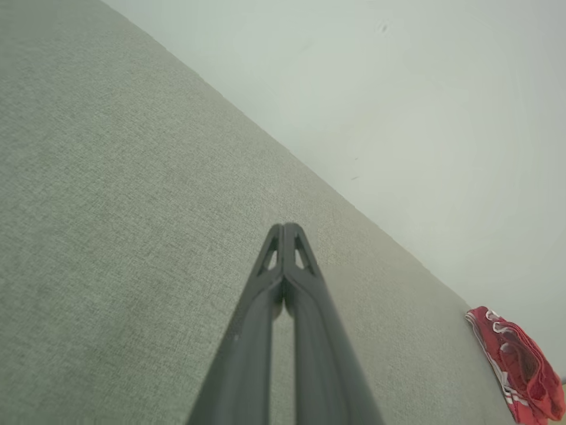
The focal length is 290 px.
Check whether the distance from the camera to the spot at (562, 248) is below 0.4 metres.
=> no
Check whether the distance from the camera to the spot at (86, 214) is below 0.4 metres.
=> yes
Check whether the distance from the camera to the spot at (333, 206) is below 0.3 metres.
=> no
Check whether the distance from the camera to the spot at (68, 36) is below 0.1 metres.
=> no
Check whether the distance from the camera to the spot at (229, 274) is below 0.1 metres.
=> no
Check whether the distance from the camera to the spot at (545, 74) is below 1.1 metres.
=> yes
